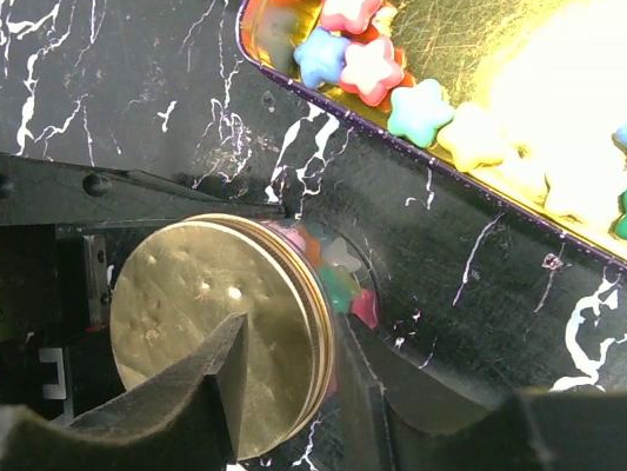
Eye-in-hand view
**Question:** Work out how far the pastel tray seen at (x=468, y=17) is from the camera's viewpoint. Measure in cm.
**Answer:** Depth: 18.9 cm.

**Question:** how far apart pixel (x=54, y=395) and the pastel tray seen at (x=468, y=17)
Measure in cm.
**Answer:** I get 20.9 cm.

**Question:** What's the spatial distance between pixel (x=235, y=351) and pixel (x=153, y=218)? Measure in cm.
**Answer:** Roughly 7.9 cm.

